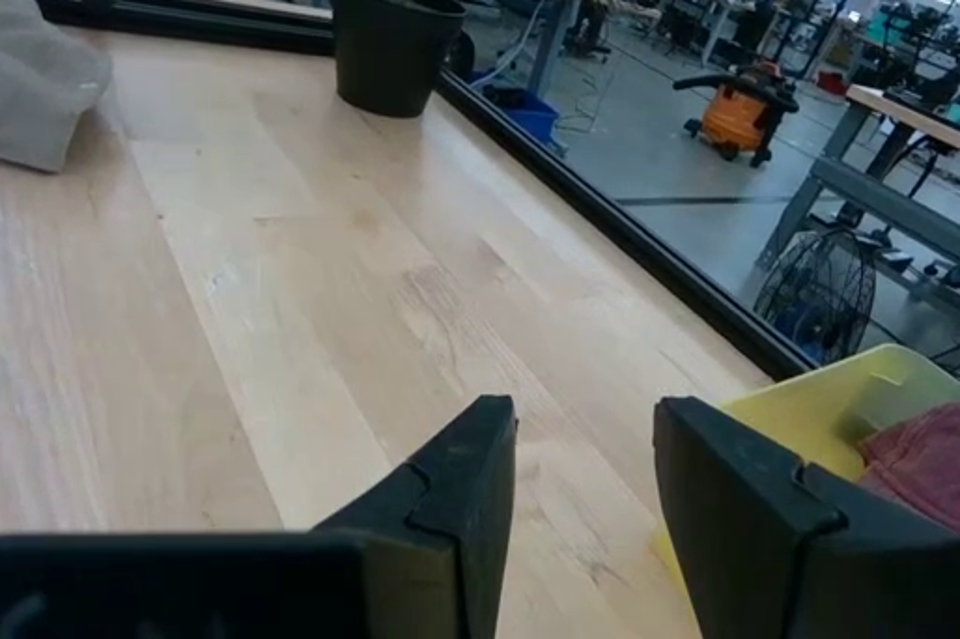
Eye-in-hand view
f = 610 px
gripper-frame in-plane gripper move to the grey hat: 27.9 cm to the left and 5.6 cm up
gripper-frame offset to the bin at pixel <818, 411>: 14.4 cm to the right, 11.0 cm down and 18.3 cm forward
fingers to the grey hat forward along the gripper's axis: 24.3 cm
